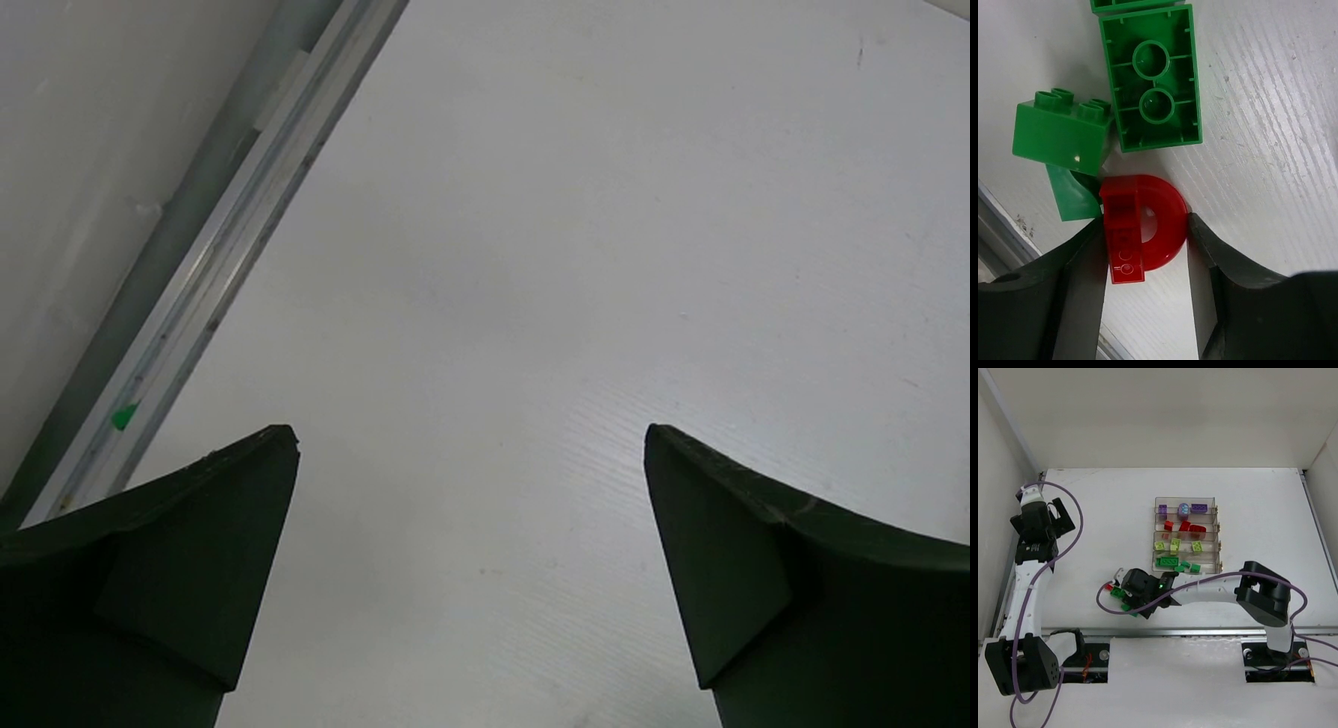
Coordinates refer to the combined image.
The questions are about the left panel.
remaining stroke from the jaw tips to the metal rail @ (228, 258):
212 millimetres
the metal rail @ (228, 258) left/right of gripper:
Left
